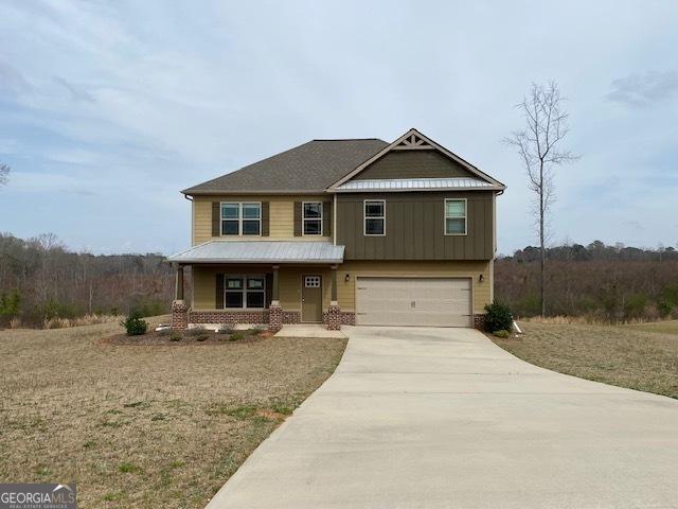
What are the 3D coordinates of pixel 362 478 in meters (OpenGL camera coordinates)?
(0.22, -2.09, -4.87)

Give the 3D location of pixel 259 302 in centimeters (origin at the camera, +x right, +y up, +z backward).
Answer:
(-320, -193, -2086)

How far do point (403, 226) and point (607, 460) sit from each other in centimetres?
1516

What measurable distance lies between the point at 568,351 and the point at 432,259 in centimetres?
607

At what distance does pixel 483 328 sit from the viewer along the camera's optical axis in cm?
1969

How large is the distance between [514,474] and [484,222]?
15637mm

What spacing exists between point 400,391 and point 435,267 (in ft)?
37.5

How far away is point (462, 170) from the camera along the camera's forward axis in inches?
807

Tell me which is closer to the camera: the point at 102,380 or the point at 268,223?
the point at 102,380

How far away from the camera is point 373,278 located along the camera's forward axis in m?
20.5

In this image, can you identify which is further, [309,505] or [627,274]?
[627,274]

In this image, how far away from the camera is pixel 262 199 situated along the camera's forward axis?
69.2 feet

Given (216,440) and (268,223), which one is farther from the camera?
(268,223)

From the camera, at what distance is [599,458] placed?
211 inches

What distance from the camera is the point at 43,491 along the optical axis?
465 cm

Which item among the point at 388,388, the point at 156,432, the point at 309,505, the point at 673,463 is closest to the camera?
the point at 309,505

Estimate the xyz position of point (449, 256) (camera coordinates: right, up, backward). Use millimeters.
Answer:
(4217, -61, -19859)

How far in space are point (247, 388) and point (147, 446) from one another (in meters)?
3.60

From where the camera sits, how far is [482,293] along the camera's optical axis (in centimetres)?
2014

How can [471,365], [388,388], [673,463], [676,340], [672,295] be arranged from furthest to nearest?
[672,295], [676,340], [471,365], [388,388], [673,463]

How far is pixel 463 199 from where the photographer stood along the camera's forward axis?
19.8 metres

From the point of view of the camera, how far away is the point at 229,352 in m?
15.0

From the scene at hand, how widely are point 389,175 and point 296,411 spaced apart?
47.5 feet
